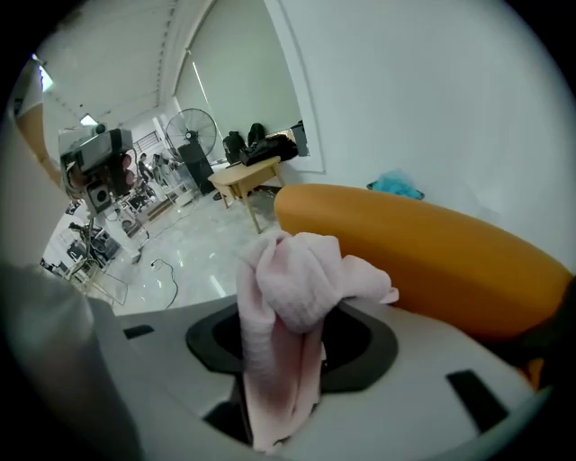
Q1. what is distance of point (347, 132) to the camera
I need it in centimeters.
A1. 66cm

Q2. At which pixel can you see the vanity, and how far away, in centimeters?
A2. I don't see any vanity in this image.

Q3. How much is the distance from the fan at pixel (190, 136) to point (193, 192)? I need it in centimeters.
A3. 112cm

